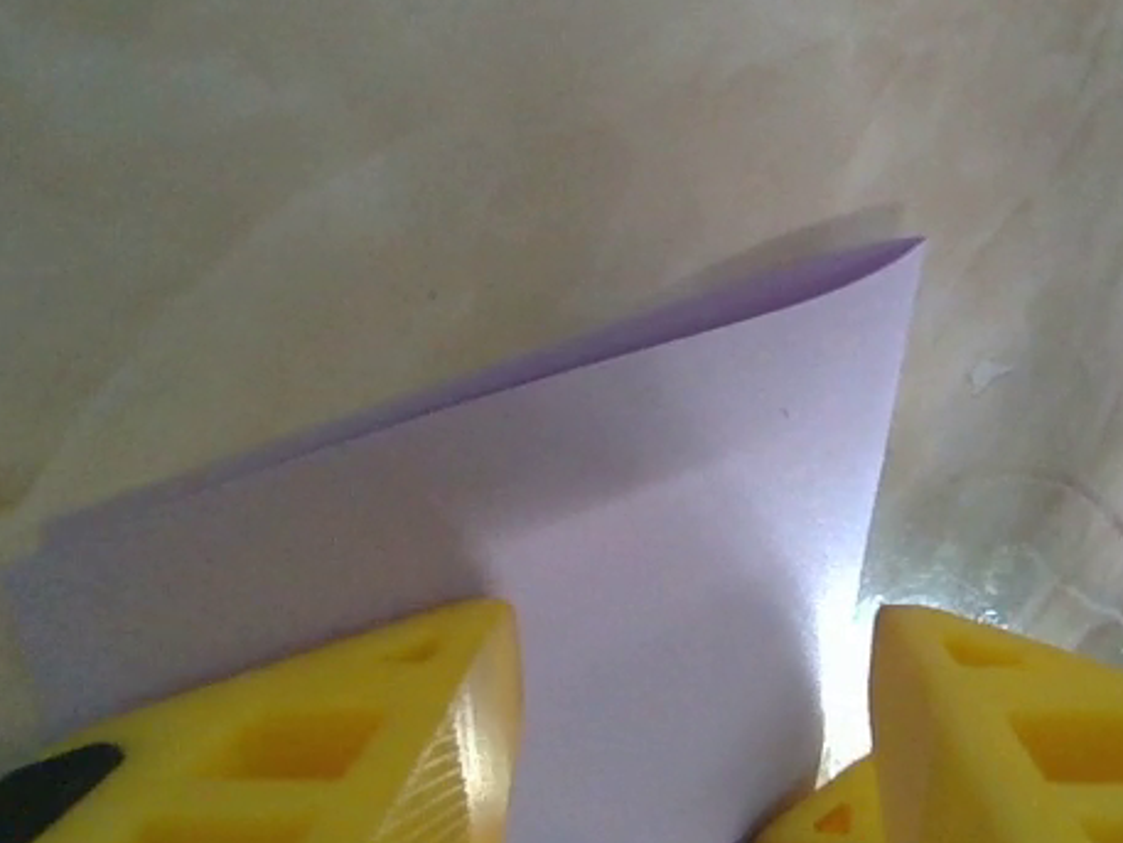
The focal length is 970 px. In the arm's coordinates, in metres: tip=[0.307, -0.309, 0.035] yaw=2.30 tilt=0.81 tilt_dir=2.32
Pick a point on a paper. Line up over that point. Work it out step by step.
Paper: pixel (657, 485)
Going straight down, the gripper lands at: (584, 571)
Offset right in the picture ~ 0.010 m
Offset up in the picture ~ 0.006 m
Picture right, in the arm's axes = (cos(yaw), sin(yaw)) = (cos(2.30), sin(2.30)) = (-0.666, 0.746)
Picture up, in the arm's axes = (-sin(yaw), cos(yaw)) = (-0.746, -0.666)
Move = offset right * picture right + offset up * picture up = 0.010 * (-0.666, 0.746) + 0.006 * (-0.746, -0.666) = (-0.011, 0.003) m
Goal = tip + move = (0.307, -0.309) + (-0.011, 0.003) = (0.296, -0.306) m
Distance to move = sqrt((-0.011)**2 + 0.003**2) = 0.011 m
Lined up to begin with (within 0.02 m)? 0.011 < 0.02, so yes
